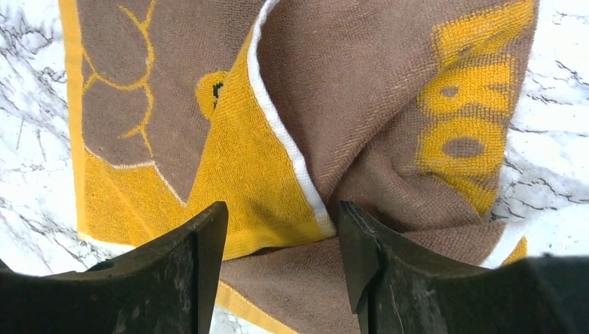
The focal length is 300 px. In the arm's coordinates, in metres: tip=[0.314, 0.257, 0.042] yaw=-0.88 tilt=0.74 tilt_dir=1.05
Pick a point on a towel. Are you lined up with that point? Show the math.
Towel: pixel (280, 107)
Spot straight below the gripper: (288, 201)
Offset right in the picture ≈ -0.006 m
Offset up in the picture ≈ 0.048 m
Picture right, in the arm's axes = (cos(yaw), sin(yaw)) = (cos(-0.88), sin(-0.88)) = (0.637, -0.771)
Picture up, in the arm's axes = (-sin(yaw), cos(yaw)) = (0.771, 0.637)
Move = offset right × picture right + offset up × picture up = -0.006 × (0.637, -0.771) + 0.048 × (0.771, 0.637) = (0.033, 0.035) m
Target = tip + move = (0.314, 0.257) + (0.033, 0.035) = (0.347, 0.292) m
Distance to move = √(0.033² + 0.035²) = 0.048 m
Lined up (within 0.02 m)? 0.048 ≥ 0.02, so no
